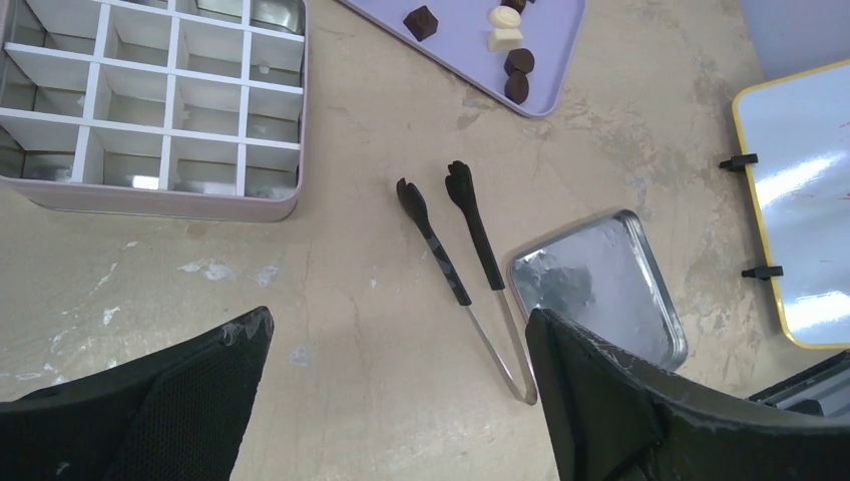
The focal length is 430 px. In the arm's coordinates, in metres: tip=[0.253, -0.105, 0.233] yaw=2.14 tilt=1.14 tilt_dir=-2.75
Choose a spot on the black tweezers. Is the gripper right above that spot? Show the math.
Black tweezers: at (458, 179)
Going straight down, the gripper lands at: (321, 344)
Error right in the picture ≈ 0.110 m
Error up in the picture ≈ 0.151 m
Picture right, in the arm's axes = (cos(yaw), sin(yaw)) = (cos(2.14), sin(2.14)) = (-0.539, 0.842)
Picture up, in the arm's axes = (-sin(yaw), cos(yaw)) = (-0.842, -0.539)
Move = error right · picture right + error up · picture up = 0.110 · (-0.539, 0.842) + 0.151 · (-0.842, -0.539) = (-0.186, 0.011) m
New position = tip + move = (0.253, -0.105) + (-0.186, 0.011) = (0.067, -0.094) m
Distance to move = √((-0.186)² + 0.011²) = 0.186 m
Lined up (within 0.02 m)? 0.186 ≥ 0.02, so no
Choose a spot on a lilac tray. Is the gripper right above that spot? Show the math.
Lilac tray: at (455, 45)
Going straight down, the gripper lands at: (321, 344)
Error right in the picture ≈ 0.115 m
Error up in the picture ≈ 0.313 m
Picture right, in the arm's axes = (cos(yaw), sin(yaw)) = (cos(2.14), sin(2.14)) = (-0.539, 0.842)
Picture up, in the arm's axes = (-sin(yaw), cos(yaw)) = (-0.842, -0.539)
Move = error right · picture right + error up · picture up = 0.115 · (-0.539, 0.842) + 0.313 · (-0.842, -0.539) = (-0.326, -0.072) m
New position = tip + move = (0.253, -0.105) + (-0.326, -0.072) = (-0.073, -0.177) m
Distance to move = √((-0.326)² + (-0.072)²) = 0.334 m
Lined up (within 0.02 m)? 0.334 ≥ 0.02, so no
